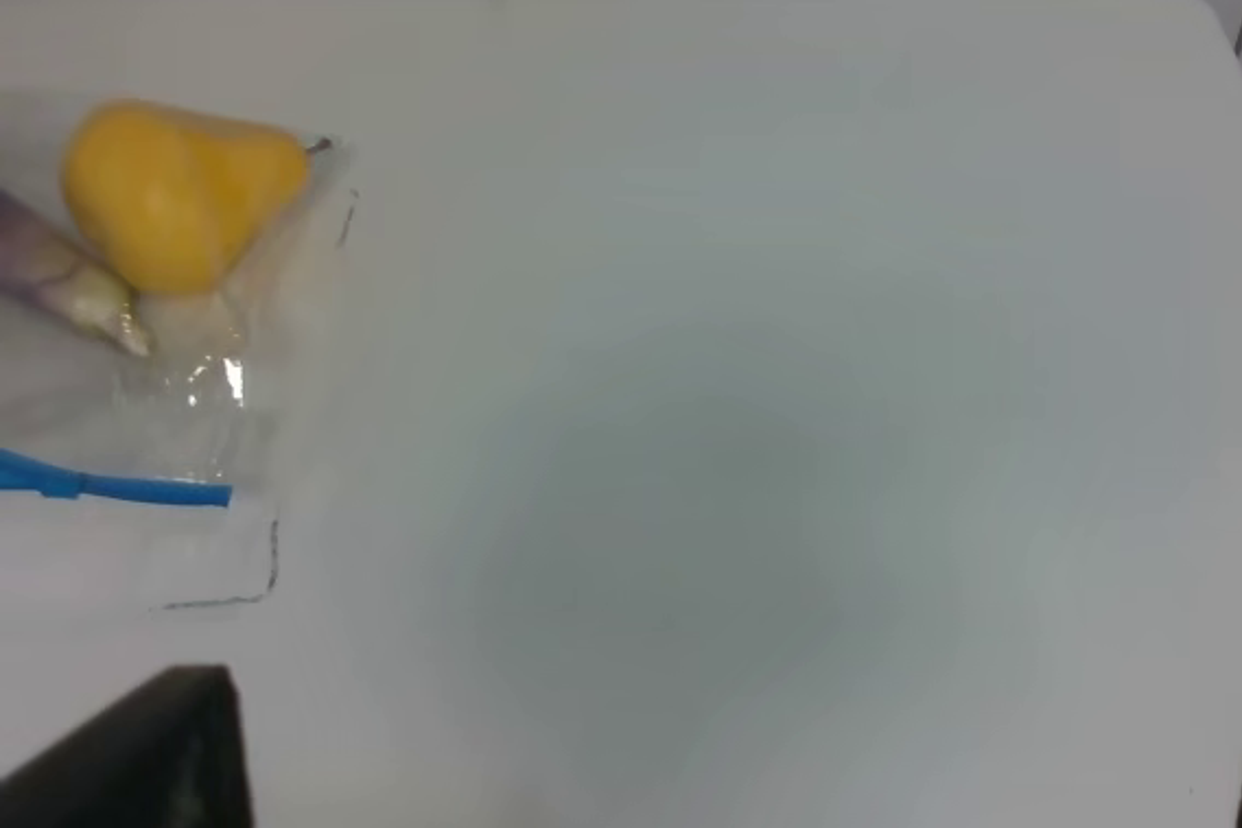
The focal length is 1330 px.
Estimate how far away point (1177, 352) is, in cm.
52.9
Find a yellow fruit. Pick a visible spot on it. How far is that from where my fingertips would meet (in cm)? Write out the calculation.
Where the fingertips would meet: at (731, 746), depth ≈ 12.0 cm
Yellow fruit: at (171, 188), depth ≈ 49.9 cm
Forward = object depth - fingertip depth = 49.9 - 12.0 = 37.9 cm
Right of the fingertips ≈ -20.0 cm
Down from the fingertips ≈ -11.4 cm
Total distance = √(forward² + right² + down²) = √(37.9² + (-20.0)² + (-11.4)²) = 44.3 cm
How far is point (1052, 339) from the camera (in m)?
0.533
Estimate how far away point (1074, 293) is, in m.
0.551
